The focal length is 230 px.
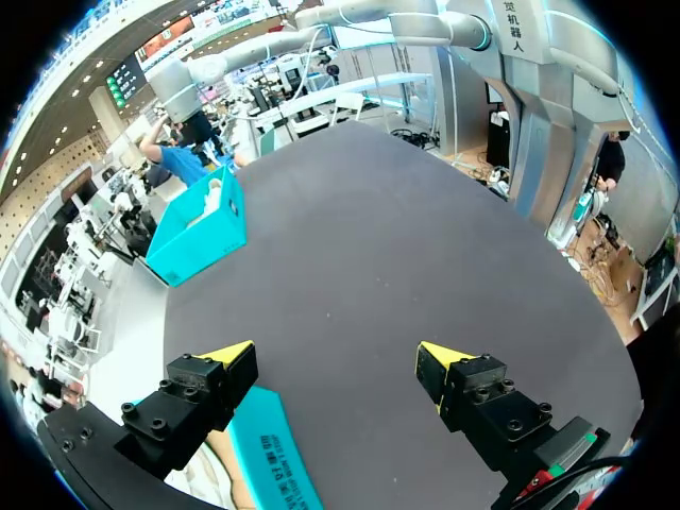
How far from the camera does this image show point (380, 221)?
50.8cm

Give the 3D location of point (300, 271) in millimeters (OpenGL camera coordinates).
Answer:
(-81, -24, -479)

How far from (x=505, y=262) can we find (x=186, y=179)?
1.650 m

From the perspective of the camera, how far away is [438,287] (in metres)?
0.370

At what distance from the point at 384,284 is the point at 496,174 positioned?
1.940 m

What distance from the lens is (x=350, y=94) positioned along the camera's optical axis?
1.566m

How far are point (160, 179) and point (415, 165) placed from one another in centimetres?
261.3

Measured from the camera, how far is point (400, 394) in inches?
11.03

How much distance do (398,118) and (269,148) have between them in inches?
105.92

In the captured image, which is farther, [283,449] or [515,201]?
[515,201]

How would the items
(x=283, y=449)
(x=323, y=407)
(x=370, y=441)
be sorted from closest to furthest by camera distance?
1. (x=283, y=449)
2. (x=370, y=441)
3. (x=323, y=407)

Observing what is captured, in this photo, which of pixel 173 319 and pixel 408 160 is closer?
pixel 173 319

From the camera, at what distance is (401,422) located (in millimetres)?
253

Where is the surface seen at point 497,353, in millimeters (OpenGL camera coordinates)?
(252, -147, -266)

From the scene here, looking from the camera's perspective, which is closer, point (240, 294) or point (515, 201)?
point (240, 294)

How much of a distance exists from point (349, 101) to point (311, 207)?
1598 mm

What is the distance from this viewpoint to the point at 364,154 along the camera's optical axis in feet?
2.429

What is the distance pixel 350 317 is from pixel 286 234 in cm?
29.3

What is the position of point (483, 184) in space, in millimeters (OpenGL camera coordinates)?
(1263, 657, -1570)

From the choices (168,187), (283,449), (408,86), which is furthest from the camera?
(408,86)

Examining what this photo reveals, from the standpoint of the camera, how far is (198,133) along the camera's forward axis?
463 millimetres

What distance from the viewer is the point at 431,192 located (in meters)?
0.526

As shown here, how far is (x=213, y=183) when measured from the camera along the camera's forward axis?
692mm
